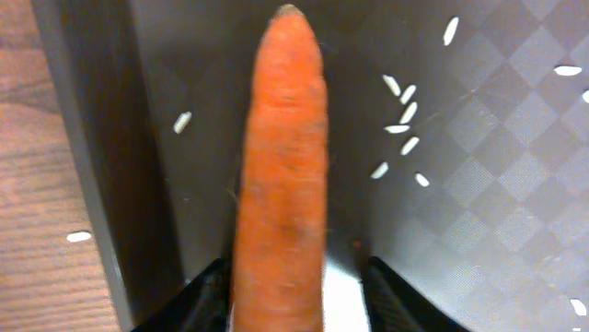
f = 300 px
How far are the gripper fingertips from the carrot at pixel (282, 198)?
Distance from the claw tips to the carrot at pixel (282, 198) is estimated at 3.5 centimeters.
